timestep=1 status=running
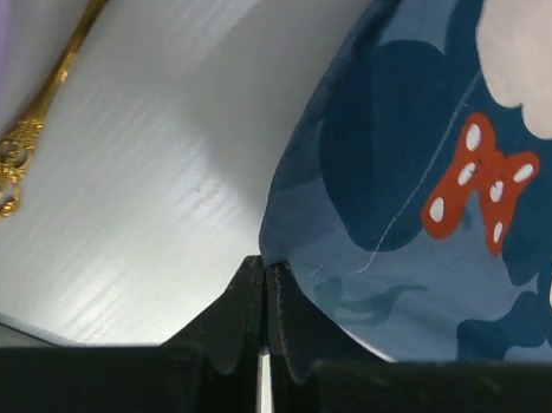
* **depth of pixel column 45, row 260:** 19.6 cm
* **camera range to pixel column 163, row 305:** 22.5 cm
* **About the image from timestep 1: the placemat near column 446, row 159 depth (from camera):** 19.6 cm
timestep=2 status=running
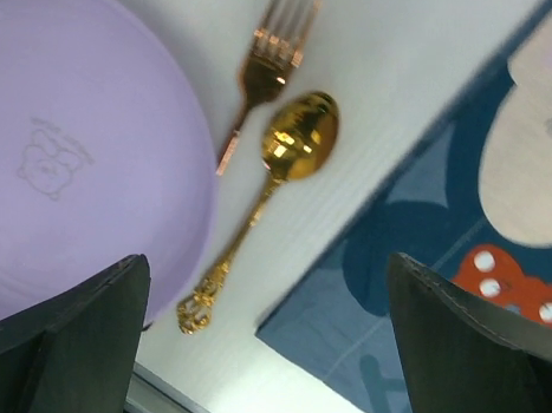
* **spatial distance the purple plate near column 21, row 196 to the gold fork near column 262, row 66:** 15.9 cm
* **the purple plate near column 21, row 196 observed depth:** 26.2 cm
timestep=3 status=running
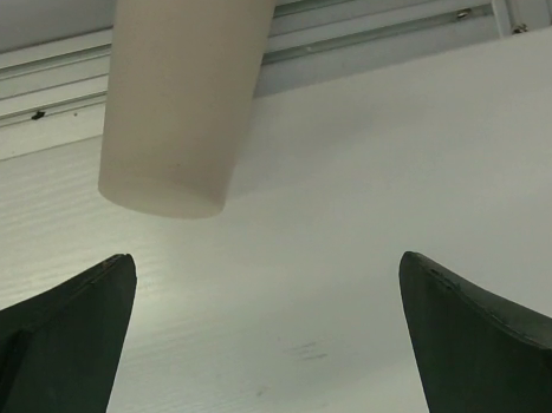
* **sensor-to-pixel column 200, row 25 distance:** 21.9 cm
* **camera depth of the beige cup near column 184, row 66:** 21.6 cm
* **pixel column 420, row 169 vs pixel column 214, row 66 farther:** pixel column 420, row 169
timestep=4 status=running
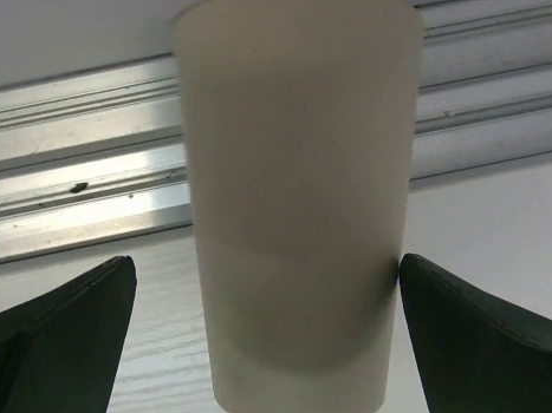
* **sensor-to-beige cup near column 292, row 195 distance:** 12.5 cm
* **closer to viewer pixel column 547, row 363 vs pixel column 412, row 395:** pixel column 547, row 363
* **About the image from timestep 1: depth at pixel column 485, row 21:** 17.0 cm
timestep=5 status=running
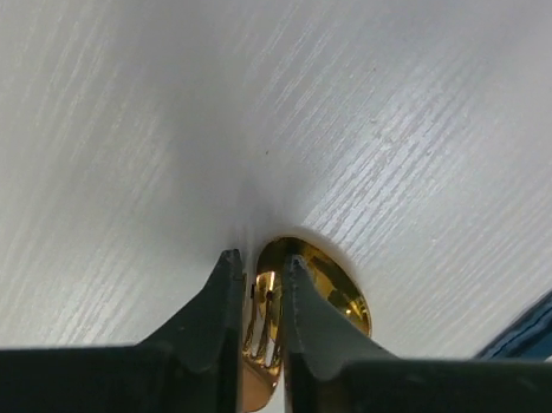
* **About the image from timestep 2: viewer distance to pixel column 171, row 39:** 22.7 cm
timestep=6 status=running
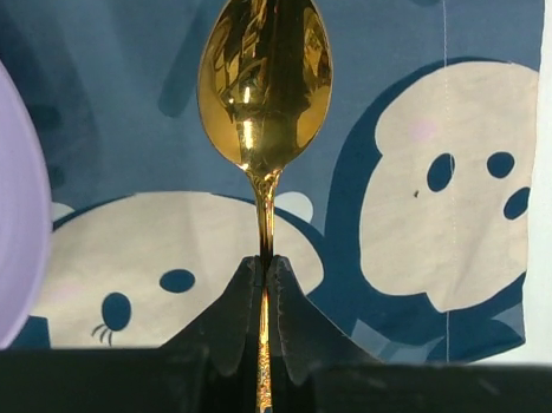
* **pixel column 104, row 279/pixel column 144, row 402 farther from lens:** pixel column 104, row 279
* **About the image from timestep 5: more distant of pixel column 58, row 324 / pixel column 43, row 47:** pixel column 58, row 324
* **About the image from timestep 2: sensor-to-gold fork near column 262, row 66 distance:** 22.1 cm
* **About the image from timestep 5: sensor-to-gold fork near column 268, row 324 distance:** 15.0 cm
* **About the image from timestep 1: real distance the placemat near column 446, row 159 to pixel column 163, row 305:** 14.7 cm
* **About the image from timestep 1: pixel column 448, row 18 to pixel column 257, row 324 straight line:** 13.5 cm
